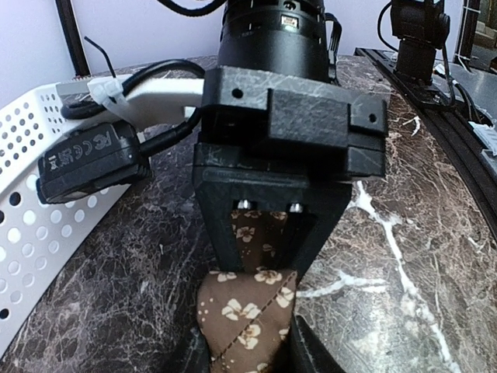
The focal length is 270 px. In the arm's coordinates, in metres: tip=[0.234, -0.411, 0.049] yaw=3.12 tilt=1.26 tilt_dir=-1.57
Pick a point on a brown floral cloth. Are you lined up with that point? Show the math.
Brown floral cloth: pixel (244, 308)
Spot straight below the gripper: (248, 328)
Error right in the image ≈ -0.001 m
Error up in the image ≈ 0.003 m
Image right, in the arm's axes = (cos(yaw), sin(yaw)) = (cos(3.12), sin(3.12)) = (-1.000, 0.022)
Image up, in the arm's axes = (-sin(yaw), cos(yaw)) = (-0.022, -1.000)
Move = error right * image right + error up * image up = -0.001 * (-1.000, 0.022) + 0.003 * (-0.022, -1.000) = (0.001, -0.003) m
Target = tip + move = (0.234, -0.411) + (0.001, -0.003) = (0.235, -0.414) m
Distance to move = sqrt(0.001^2 + (-0.003)^2) = 0.003 m
Lined up (within 0.02 m)? 0.003 < 0.02, so yes
